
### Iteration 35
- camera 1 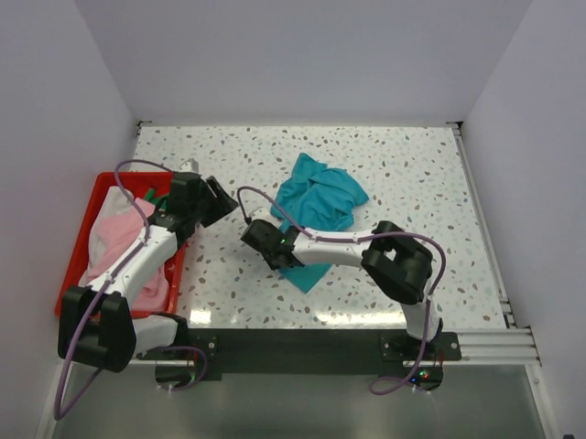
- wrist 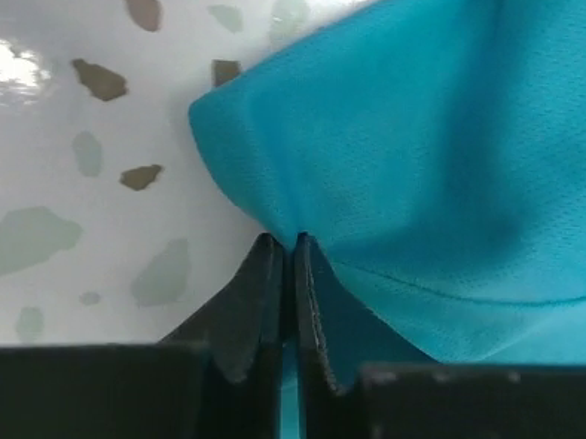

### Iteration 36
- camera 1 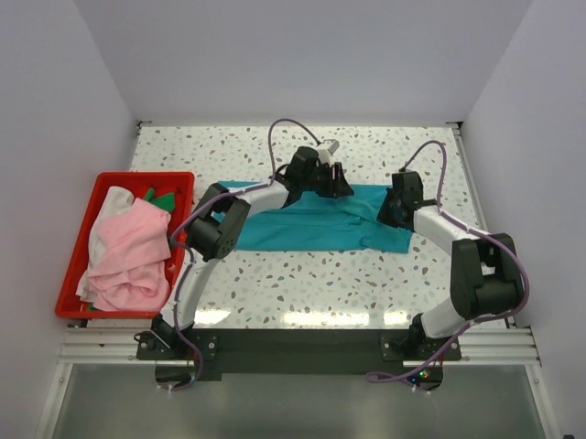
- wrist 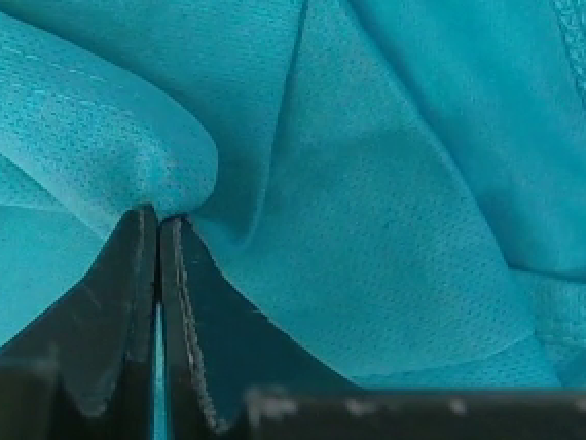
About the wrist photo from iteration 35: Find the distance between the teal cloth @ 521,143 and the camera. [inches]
5.0 inches.
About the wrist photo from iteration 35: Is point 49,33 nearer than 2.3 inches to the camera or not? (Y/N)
N.
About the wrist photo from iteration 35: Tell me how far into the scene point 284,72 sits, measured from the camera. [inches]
5.1 inches.
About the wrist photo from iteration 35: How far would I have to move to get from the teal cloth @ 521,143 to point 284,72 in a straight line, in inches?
2.1 inches.
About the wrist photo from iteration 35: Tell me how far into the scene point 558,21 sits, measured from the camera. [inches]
4.5 inches.
